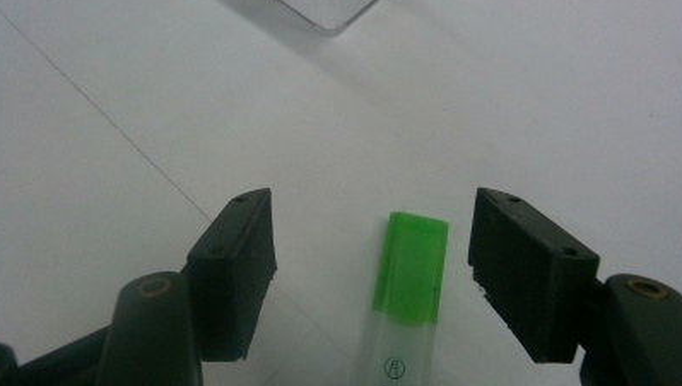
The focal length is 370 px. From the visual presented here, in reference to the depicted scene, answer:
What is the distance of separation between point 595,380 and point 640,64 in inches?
7.41

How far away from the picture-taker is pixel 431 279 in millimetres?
136

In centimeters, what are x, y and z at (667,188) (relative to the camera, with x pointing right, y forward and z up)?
(14.4, 16.3, 0.2)

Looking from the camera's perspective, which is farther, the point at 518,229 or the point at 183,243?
the point at 183,243

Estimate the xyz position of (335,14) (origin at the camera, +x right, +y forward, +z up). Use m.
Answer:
(-0.003, 0.201, 0.097)

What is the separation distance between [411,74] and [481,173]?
61 millimetres

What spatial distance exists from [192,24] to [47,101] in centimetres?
8.3

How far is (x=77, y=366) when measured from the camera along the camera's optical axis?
0.196ft

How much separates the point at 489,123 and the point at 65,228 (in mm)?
197

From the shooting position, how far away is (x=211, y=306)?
0.07 metres

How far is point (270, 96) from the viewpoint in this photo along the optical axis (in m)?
0.18

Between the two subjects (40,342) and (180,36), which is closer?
(40,342)

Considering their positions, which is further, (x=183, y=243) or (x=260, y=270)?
(x=183, y=243)

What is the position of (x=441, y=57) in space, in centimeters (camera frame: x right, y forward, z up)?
(5.1, 19.0, 6.9)

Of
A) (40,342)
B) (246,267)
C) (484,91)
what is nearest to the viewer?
(246,267)

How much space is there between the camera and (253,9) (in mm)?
203

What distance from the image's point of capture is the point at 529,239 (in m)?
0.08

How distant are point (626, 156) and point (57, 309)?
10.00 inches

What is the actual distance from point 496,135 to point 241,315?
0.14 m

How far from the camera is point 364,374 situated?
0.456ft

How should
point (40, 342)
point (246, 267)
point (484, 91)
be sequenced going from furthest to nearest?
point (484, 91) > point (40, 342) > point (246, 267)

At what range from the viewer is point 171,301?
6.3cm

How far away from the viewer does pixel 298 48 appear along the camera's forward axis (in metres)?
0.19
